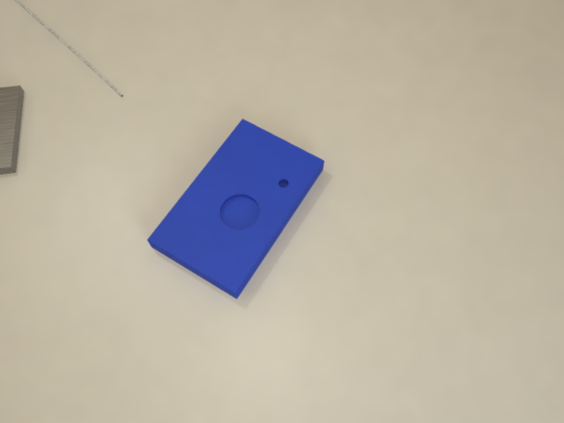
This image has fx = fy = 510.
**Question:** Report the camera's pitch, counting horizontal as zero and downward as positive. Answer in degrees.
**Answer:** Roughly 64°.

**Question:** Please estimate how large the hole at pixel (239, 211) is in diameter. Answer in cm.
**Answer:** Roughly 4.1cm.

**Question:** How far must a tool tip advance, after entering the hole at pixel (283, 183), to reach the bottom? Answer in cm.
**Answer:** Roughly 0.8cm.

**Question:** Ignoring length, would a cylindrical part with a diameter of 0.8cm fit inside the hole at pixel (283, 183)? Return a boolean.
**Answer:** True

